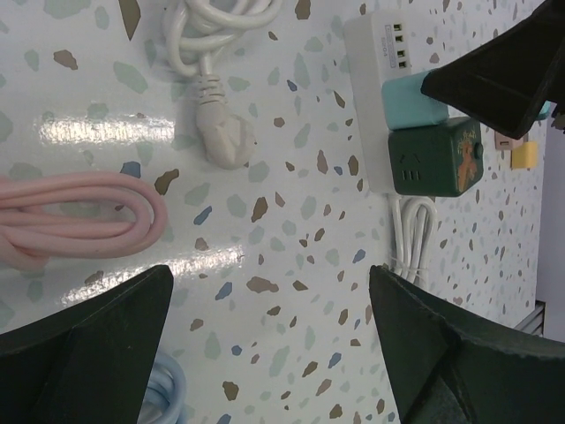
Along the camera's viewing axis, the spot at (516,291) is 63.3 cm out.
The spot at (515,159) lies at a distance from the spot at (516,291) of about 25.1 cm.
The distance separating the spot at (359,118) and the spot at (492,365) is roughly 28.5 cm.
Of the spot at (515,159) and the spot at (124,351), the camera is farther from the spot at (515,159).
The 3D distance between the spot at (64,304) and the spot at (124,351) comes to 11.2 cm.
